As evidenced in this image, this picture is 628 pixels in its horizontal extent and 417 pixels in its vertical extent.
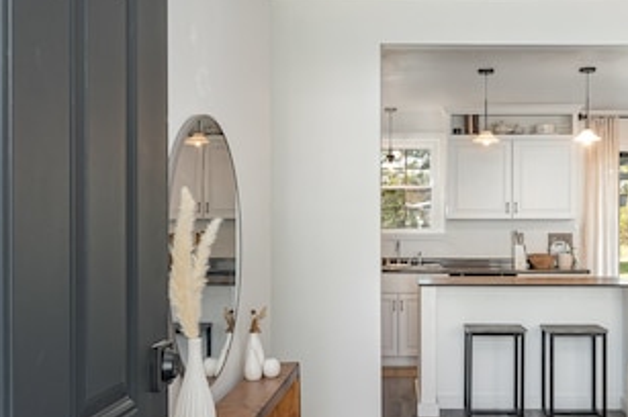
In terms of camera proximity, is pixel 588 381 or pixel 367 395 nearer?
pixel 367 395

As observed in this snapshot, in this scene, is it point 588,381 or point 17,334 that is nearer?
point 17,334

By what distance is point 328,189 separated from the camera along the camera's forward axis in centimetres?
433

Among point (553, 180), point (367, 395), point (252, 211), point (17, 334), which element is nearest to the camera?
point (17, 334)

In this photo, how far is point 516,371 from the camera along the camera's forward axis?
545cm

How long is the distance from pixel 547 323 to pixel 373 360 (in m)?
1.93

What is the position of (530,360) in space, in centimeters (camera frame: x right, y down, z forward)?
(163, 115, 551)

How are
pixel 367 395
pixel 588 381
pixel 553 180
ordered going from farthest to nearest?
1. pixel 553 180
2. pixel 588 381
3. pixel 367 395

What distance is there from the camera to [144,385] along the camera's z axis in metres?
1.11

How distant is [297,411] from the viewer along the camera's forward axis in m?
2.77

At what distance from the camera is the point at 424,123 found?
26.2 ft

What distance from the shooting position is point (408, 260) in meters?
8.11

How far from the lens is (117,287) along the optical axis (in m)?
1.03

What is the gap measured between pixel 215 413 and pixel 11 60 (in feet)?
4.46

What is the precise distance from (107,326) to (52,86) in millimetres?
310

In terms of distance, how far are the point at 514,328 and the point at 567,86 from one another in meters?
2.55

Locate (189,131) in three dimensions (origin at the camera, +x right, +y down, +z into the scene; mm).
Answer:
(-322, -198, 2063)

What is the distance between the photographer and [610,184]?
25.9ft

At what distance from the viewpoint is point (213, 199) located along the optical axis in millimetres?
2293

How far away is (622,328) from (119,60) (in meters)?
5.27

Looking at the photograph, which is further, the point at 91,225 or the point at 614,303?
the point at 614,303

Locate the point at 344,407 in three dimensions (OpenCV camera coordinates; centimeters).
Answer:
(18, 114, 426)

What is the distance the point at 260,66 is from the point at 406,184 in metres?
5.17
